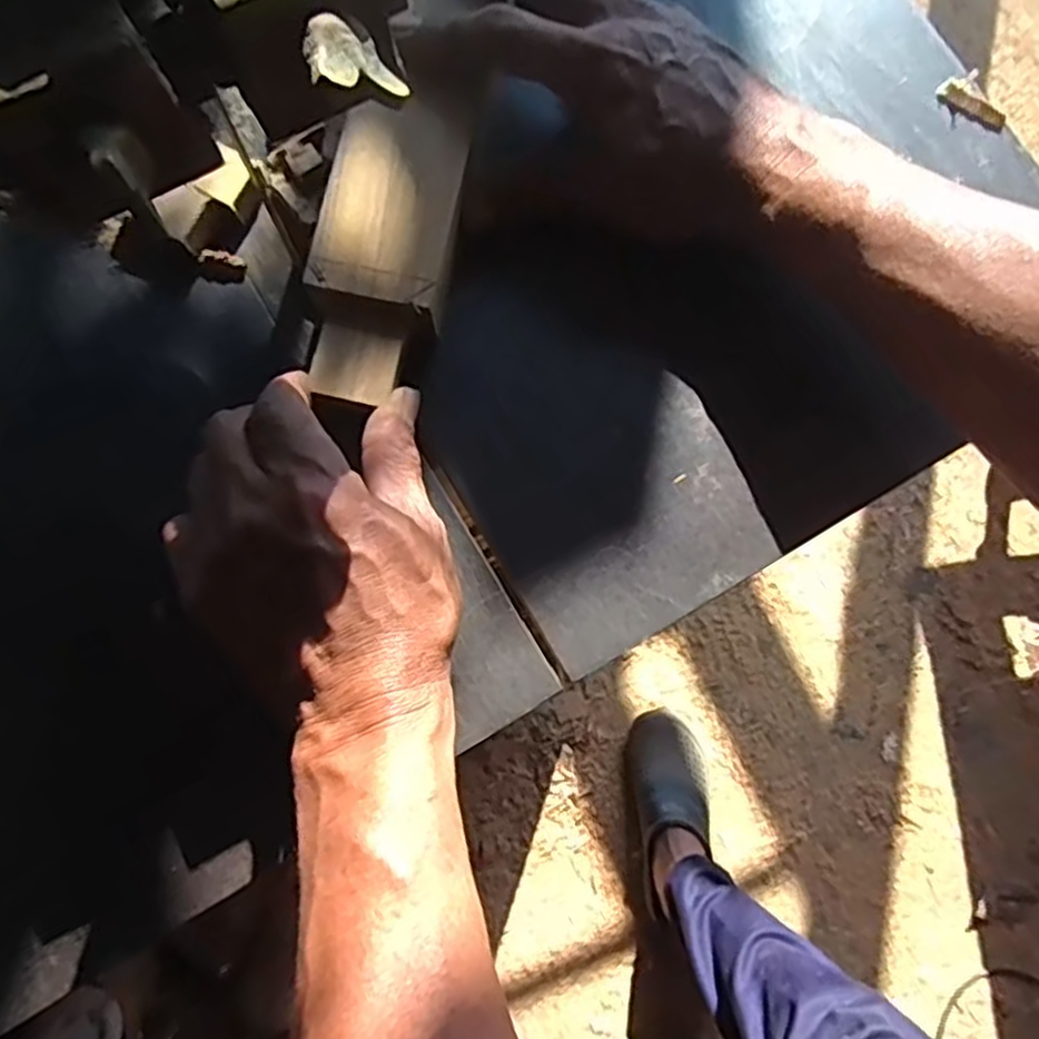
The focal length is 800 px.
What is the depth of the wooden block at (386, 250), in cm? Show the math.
Edge pixels: (417, 95), (350, 403)
True span ≈ 12.4 cm
Apparent span = √((417 − 350)² + (403 − 95)²) = 315 px
Distance from the camera = focal length × true span / apparent span = 800 × 12.4 / 315 = 31.5 cm
